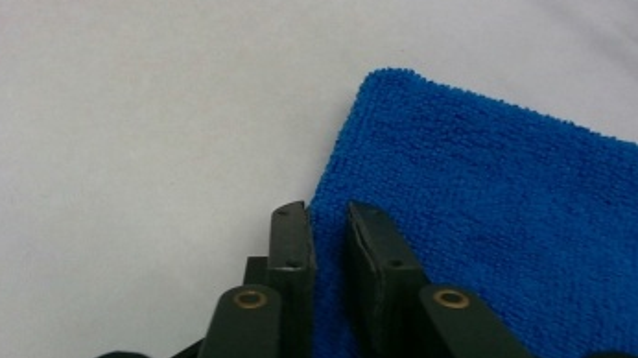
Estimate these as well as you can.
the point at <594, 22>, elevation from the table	0.000 m
